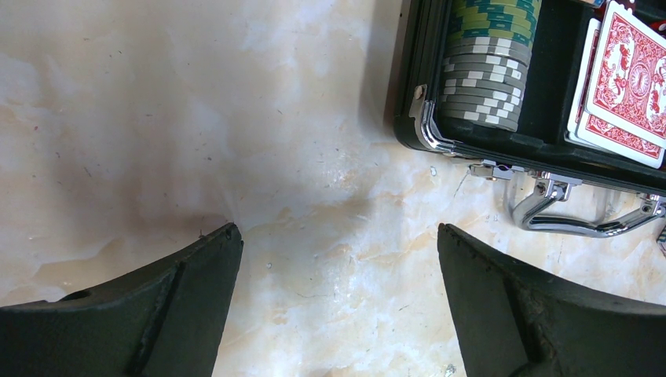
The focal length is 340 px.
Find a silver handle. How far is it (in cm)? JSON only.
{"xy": [580, 226], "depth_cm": 23.1}
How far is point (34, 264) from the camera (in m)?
0.128
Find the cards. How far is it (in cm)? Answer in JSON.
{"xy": [632, 78], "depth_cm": 19.9}
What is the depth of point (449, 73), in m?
0.151
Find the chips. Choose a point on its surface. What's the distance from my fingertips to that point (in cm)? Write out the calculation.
Where the fingertips would meet: at (338, 232), depth ≈ 14.9 cm
Chips: at (484, 78), depth ≈ 14.3 cm
Forward = object depth − fingertip depth = 14.3 − 14.9 = -0.6 cm
Right of the fingertips ≈ 6.2 cm
Down from the fingertips ≈ -6.6 cm
Total distance = √(forward² + right² + down²) = √((-0.6)² + 6.2² + (-6.6)²) = 9.1 cm
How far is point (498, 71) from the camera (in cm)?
14.2
